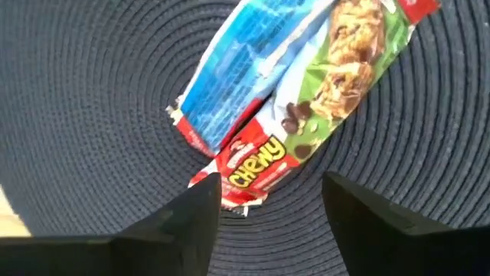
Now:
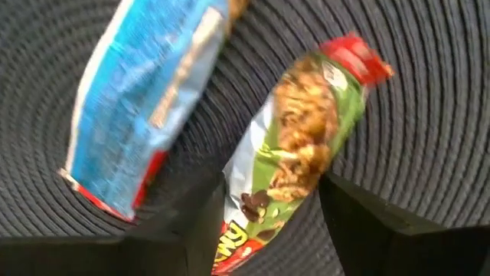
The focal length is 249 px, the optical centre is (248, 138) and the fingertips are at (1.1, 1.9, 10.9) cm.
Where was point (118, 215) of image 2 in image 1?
[205, 151]
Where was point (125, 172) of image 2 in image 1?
[227, 110]
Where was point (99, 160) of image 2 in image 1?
[210, 95]
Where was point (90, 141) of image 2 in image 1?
[210, 77]
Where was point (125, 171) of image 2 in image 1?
[228, 108]
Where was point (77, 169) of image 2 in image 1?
[188, 101]
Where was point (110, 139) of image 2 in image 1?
[226, 77]
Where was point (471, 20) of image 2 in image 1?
out of view
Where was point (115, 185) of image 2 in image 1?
[215, 120]
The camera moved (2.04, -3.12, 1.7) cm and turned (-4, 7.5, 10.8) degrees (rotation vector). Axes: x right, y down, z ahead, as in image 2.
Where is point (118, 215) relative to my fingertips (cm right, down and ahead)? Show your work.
Same point in image 1: (205, 151)
Lens distortion: small
Corrected for the turn = (205, 151) rotated by (4, -7.5, -10.8) degrees = (172, 145)
Shift in y = 145 − 215 = -70 px
Pixels from centre = 145 − 138 = 7 px
Depth = (focal length × move down − pixels from centre × move ahead) / shift = (249 × (-3.12) − 7 × 1.7) / (-70) = (-776.88 − 11.9) / (-70) = -788.78 / (-70) = 11.3 cm
Right of the camera = (x − centre x) × depth / focal length = (118 − 248) × 11.3 / 249 = -5.9 cm
Down from the camera = (y − centre y) × depth / focal length = (215 − 138) × 11.3 / 249 = 3.5 cm
From the fingertips = (right, down, depth) − fingertips = (-5.9, 3.5, 11.3) − (1.1, 1.9, 10.9) = (-7.0, 1.6, 0.4) cm
Would closing now pinch that exact spot? no
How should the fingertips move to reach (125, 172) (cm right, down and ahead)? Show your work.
Same point in image 1: (227, 110)
Lens distortion: small
Corrected for the turn = (227, 110) rotated by (4, -7.5, -10.8) degrees = (187, 99)
Shift in y = 99 − 172 = -73 px
Pixels from centre = 99 − 138 = -39 px
Depth = (focal length × move down − pixels from centre × move ahead) / shift = (249 × (-3.12) − (-39) × 1.7) / (-73) = (-776.88 − (-66.3)) / (-73) = -710.58 / (-73) = 9.7 cm
Right of the camera = (x − centre x) × depth / focal length = (125 − 248) × 9.7 / 249 = -4.8 cm
Down from the camera = (y − centre y) × depth / focal length = (172 − 138) × 9.7 / 249 = 1.3 cm
From the fingertips = (right, down, depth) − fingertips = (-4.8, 1.3, 9.7) − (1.1, 1.9, 10.9) = (-5.9, -0.6, -1.2) cm
Would closing now pinch that exact spot? no
